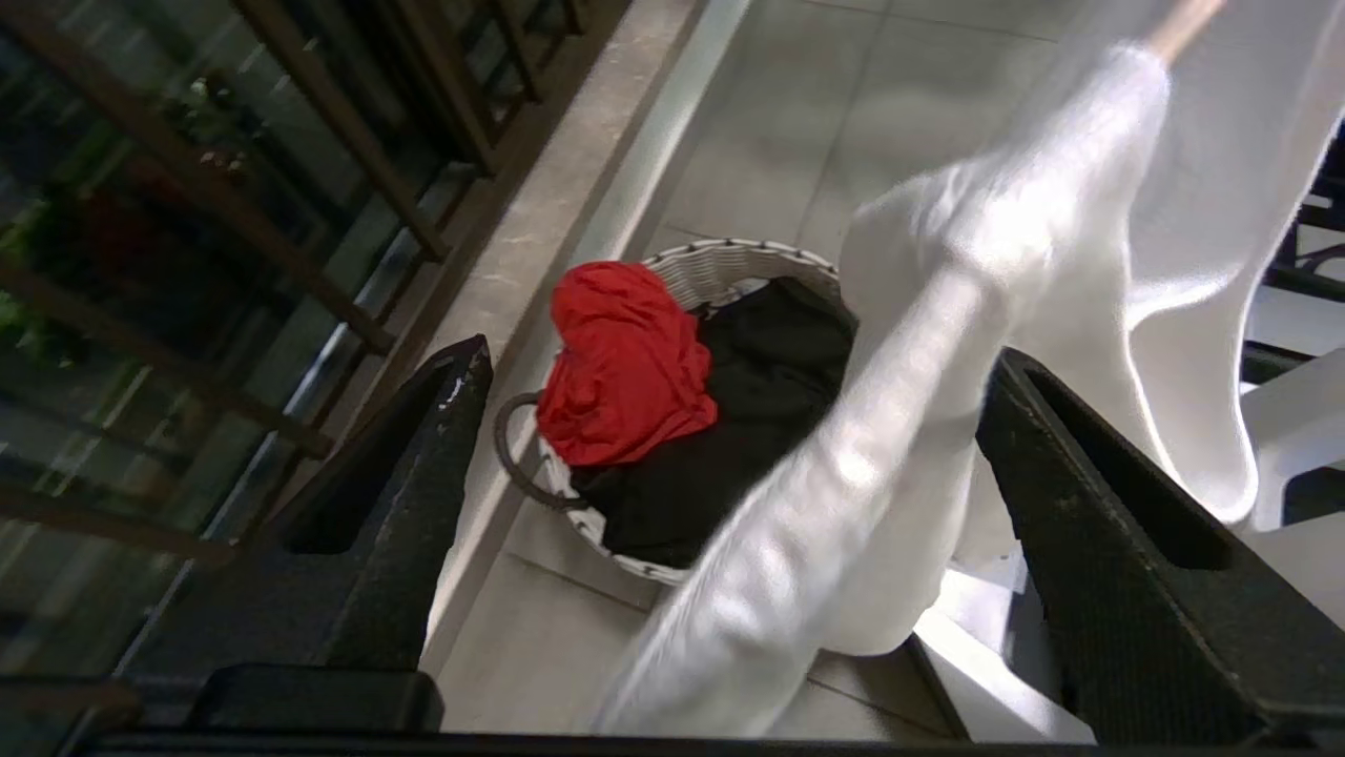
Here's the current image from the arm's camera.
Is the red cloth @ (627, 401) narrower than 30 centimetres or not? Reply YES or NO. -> YES
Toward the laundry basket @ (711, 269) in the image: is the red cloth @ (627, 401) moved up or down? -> Up
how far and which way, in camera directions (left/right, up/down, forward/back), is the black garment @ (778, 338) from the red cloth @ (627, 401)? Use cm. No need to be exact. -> 15 centimetres right, 6 centimetres up and 4 centimetres forward
